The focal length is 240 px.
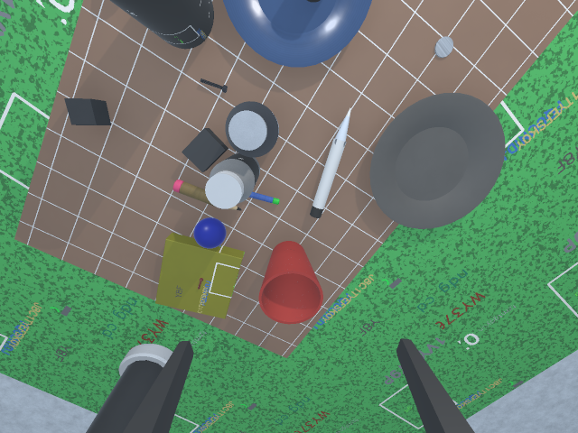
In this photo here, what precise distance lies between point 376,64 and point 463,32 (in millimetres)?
97

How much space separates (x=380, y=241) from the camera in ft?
1.143

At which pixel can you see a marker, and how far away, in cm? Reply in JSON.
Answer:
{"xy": [330, 169], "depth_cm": 29.5}

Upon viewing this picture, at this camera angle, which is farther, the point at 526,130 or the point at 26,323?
the point at 26,323

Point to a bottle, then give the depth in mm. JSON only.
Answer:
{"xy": [230, 182], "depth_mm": 199}

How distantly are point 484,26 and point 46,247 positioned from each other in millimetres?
601

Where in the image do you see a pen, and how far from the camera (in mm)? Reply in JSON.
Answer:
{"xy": [265, 198], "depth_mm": 313}

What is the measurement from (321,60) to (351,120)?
0.239 ft

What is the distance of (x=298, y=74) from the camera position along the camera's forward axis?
27.3 centimetres

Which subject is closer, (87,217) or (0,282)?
(87,217)

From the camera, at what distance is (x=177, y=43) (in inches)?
9.50

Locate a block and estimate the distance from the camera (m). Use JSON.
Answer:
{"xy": [205, 150], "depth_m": 0.279}

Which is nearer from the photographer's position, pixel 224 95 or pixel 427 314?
pixel 224 95

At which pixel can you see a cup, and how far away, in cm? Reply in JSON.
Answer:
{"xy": [290, 289], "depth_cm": 32.2}

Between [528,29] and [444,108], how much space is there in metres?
0.115

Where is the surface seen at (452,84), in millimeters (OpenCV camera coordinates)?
(189, -152, 281)

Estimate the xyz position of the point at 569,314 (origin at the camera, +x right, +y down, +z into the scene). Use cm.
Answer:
(46.8, 16.4, 40.8)

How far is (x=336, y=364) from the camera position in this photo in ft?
1.417

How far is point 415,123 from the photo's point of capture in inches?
11.20

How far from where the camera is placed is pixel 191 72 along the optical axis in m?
0.269

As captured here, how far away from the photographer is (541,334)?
0.422 meters

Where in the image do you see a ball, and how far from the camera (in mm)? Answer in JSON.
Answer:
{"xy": [209, 233], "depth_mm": 295}

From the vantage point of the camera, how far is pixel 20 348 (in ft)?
1.303
